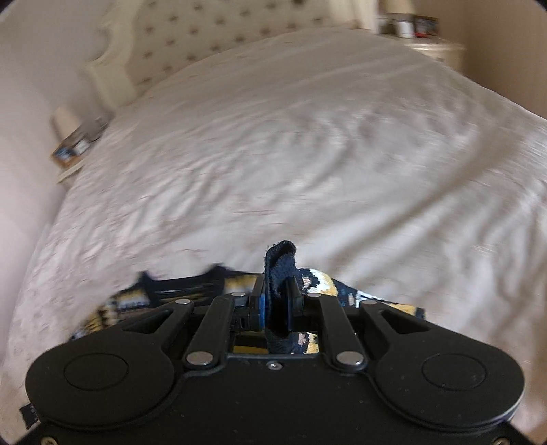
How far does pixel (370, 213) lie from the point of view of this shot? 39.9cm from the camera.
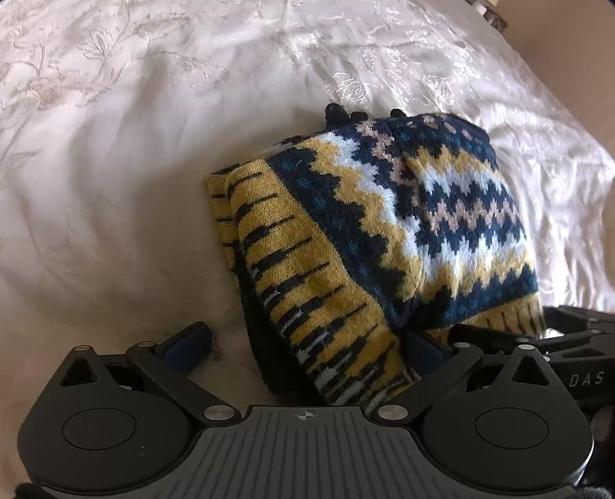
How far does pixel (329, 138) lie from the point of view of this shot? 13.8cm from the camera.
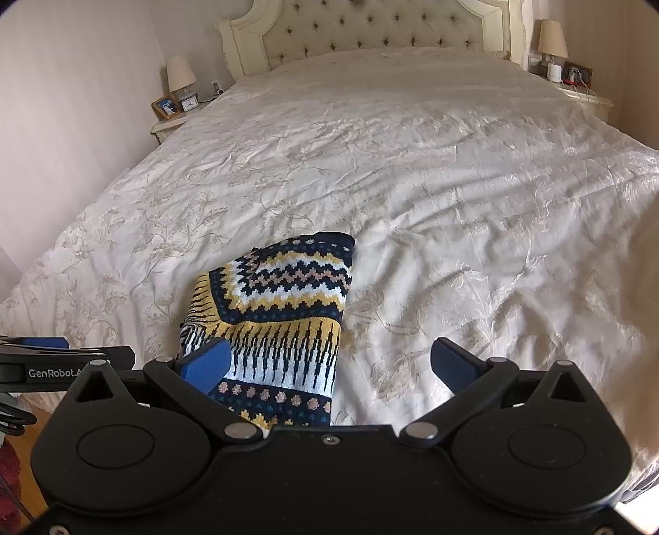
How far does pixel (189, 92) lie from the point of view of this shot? 159.4cm from the camera.
